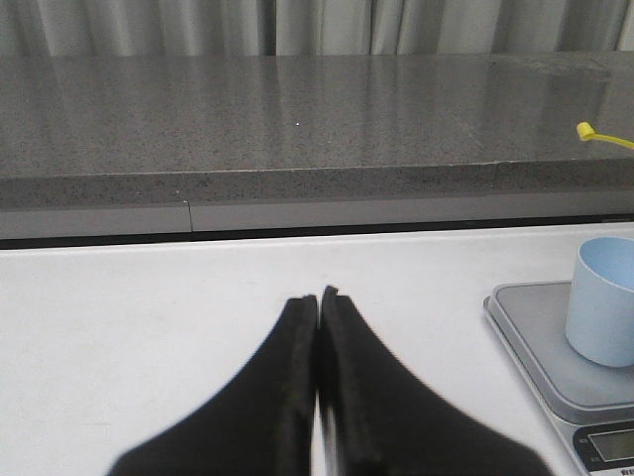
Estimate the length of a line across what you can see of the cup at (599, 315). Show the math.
Physical span ≈ 9.8 cm
Endpoints: (599, 237), (599, 363)
Span in pixels = 363 - 237 = 126 px
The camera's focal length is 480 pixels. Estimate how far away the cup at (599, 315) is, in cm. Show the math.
Distance = focal length × physical span / span in pixels = 480 × 9.8 / 126 = 37.3 cm
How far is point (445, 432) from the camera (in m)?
0.07
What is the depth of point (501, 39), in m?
1.19
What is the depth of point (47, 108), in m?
0.76
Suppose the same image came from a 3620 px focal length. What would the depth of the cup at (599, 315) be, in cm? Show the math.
Distance = focal length × physical span / span in pixels = 3620 × 9.8 / 126 = 281.6 cm
